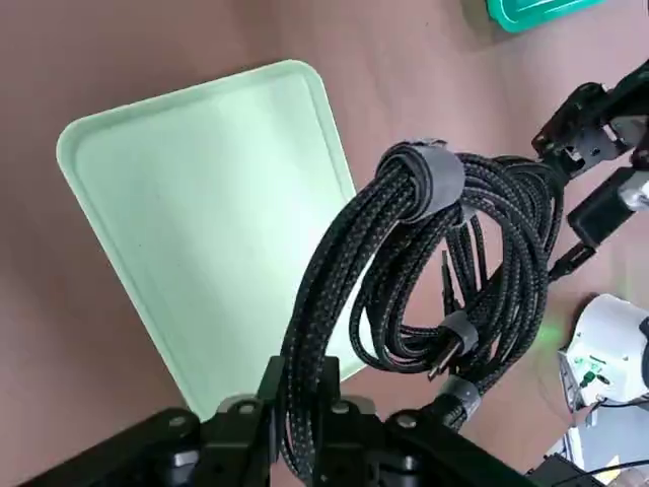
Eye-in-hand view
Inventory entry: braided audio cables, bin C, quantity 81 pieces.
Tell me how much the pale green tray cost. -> I can't tell the tray's price from a photo.
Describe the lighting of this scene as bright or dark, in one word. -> Bright
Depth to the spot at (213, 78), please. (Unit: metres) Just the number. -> 0.39
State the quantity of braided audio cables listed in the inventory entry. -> 81 pieces
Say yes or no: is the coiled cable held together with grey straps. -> Yes, grey straps are wrapped around the coiled cable.
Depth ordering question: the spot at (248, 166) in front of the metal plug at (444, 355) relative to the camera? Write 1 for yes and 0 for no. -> 0
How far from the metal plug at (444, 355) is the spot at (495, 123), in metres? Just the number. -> 0.47
